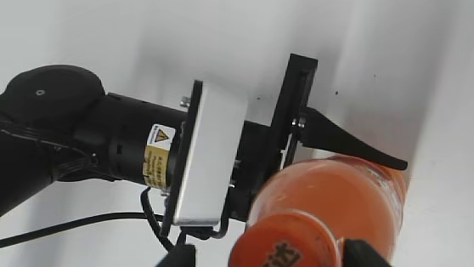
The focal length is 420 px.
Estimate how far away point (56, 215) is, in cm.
49.6
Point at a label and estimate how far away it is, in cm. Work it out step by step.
Position in the image: (161, 134)
Edge pixels: (152, 187), (163, 125)
Span in pixels = √((163 − 152)² + (187 − 125)²) = 63 px
Actual span ≈ 5.1 cm
Distance = focal length × actual span ÷ span in pixels = 420 × 5.1 ÷ 63 = 34.0 cm
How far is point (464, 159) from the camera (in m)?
0.36
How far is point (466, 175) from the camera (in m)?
0.36
